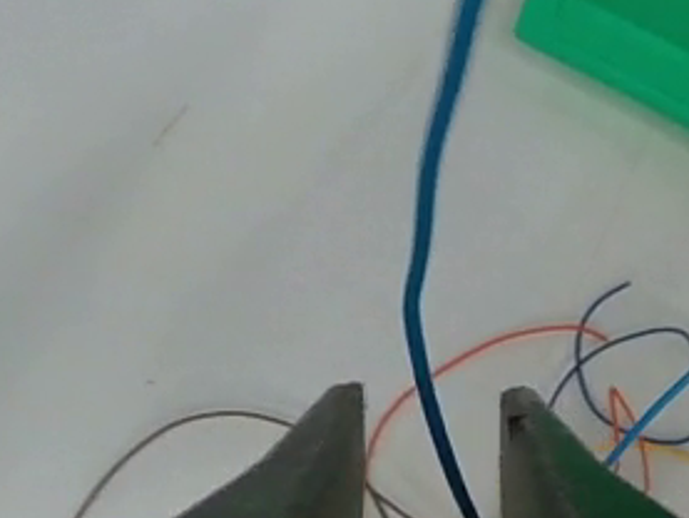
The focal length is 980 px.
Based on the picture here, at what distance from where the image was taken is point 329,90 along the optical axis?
0.465m

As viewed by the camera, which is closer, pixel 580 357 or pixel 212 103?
pixel 580 357

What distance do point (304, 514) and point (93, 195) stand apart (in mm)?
389

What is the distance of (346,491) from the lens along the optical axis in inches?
4.60

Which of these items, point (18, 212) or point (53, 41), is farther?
point (53, 41)

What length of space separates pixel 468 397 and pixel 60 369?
0.581ft

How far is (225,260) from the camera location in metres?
0.441

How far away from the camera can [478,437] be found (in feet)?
1.296

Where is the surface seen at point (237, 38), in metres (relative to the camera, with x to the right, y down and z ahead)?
(-0.051, -0.107, 0.484)

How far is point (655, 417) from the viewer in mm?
387

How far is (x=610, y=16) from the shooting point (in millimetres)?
407

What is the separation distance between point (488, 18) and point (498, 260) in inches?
4.92

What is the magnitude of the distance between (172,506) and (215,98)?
0.191 m

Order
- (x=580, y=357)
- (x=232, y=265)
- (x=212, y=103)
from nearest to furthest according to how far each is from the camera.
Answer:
(x=580, y=357), (x=232, y=265), (x=212, y=103)

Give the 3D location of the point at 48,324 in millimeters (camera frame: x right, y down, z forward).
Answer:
(-129, 29, 441)

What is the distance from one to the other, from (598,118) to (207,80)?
0.186 metres

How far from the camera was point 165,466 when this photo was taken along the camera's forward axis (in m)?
0.410

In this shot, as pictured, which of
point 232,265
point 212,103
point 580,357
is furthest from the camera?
point 212,103

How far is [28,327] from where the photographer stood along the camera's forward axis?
1.451 ft

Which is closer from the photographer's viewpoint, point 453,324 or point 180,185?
point 453,324

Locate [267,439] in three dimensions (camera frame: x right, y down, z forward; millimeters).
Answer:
(-31, 75, 407)

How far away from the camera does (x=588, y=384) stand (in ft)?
1.300

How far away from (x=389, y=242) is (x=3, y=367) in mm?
177
